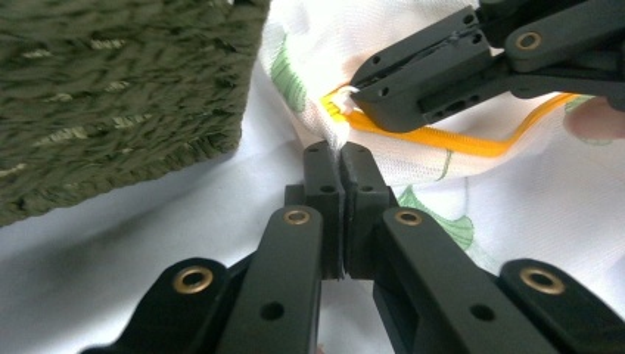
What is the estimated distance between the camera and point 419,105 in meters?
0.088

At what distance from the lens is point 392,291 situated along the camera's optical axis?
63 mm

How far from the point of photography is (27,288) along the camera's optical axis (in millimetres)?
79

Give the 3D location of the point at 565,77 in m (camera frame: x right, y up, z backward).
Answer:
(0.062, 0.025, -0.078)

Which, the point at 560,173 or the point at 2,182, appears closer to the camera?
the point at 2,182

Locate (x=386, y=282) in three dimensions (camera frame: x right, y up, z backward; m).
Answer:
(0.015, -0.021, -0.064)

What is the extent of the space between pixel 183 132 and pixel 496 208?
0.121 m

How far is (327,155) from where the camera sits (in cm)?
8.3

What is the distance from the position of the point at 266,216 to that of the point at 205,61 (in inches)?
2.11

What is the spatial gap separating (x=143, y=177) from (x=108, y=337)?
0.042 m

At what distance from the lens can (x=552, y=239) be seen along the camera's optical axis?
0.129 metres

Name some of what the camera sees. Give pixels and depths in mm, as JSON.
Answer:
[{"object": "orange zipper", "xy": [459, 143], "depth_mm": 115}]

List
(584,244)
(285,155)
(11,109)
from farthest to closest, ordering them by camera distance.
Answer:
(584,244)
(285,155)
(11,109)

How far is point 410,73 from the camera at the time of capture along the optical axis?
84 mm

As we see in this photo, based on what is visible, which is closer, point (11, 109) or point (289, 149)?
point (11, 109)

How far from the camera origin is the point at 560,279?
0.050 metres

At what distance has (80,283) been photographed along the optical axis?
82 millimetres

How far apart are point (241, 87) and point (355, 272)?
5.2 cm
